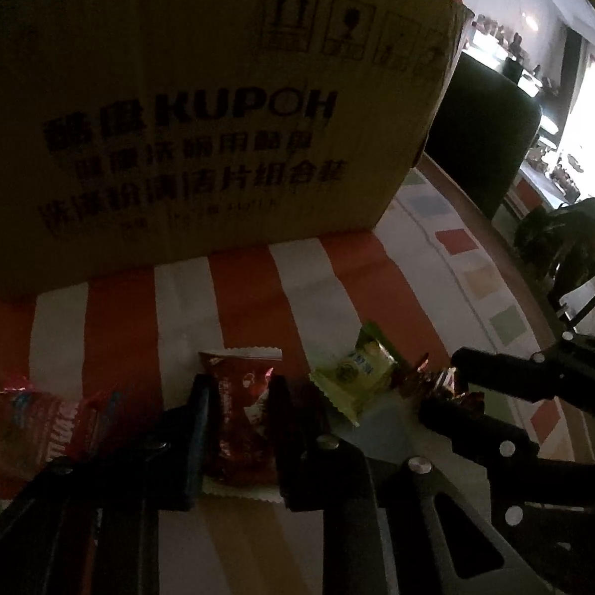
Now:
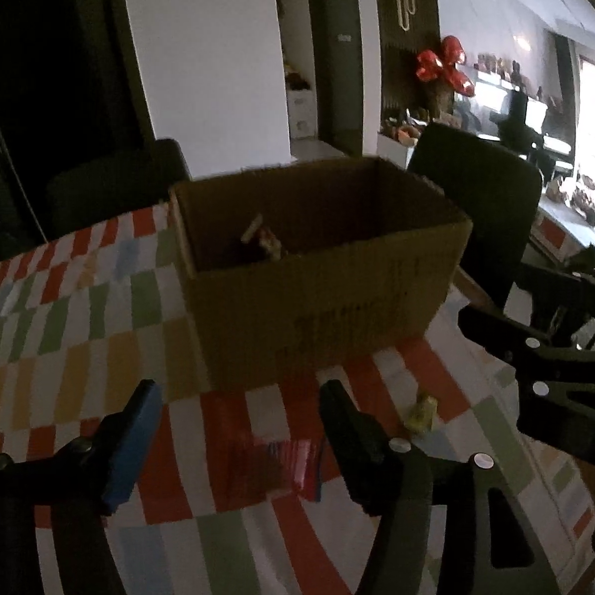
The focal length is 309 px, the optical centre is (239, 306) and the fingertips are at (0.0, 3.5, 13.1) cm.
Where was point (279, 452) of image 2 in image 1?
[27, 412]
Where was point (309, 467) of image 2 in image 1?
[73, 440]
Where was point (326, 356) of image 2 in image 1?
[163, 233]
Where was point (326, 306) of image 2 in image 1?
[111, 92]
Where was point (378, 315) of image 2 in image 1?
[267, 147]
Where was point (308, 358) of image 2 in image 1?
[120, 231]
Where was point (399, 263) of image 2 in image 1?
[299, 4]
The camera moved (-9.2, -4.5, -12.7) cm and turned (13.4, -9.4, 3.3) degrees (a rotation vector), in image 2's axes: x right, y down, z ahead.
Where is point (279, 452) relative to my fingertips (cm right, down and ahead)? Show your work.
In image 1: (27, 412)
Lens distortion: too large to triangulate
Depth by eye ≈ 21.8 cm
Right of the camera ≈ 3.0 cm
Down from the camera ≈ 11.2 cm
From the fingertips = (right, down, depth) − fingertips = (3.0, 11.2, 21.8) − (0.0, 3.5, 13.1) = (3.0, 7.7, 8.7) cm
Between the fingers? no
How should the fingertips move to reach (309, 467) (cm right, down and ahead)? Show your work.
In image 1: (73, 440)
Lens distortion: too large to triangulate
Depth by eye ≈ 20.4 cm
Right of the camera ≈ 5.2 cm
Down from the camera ≈ 12.0 cm
From the fingertips = (right, down, depth) − fingertips = (5.2, 12.0, 20.4) − (0.0, 3.5, 13.1) = (5.2, 8.5, 7.3) cm
Between the fingers? no
